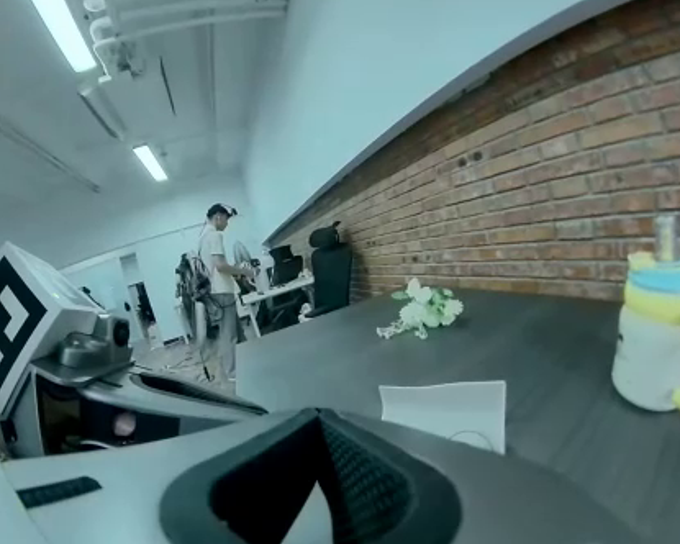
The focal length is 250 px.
- What margin of depth does the spot at x=115, y=294 have over the spot at x=398, y=222? Round it.
- Around 2.5m deeper.
- how far the spot at x=502, y=313 from the spot at x=446, y=102
Round it.
- Around 0.8m.
- How far does the camera sit from the spot at x=502, y=313? Round it.
- Around 0.5m.
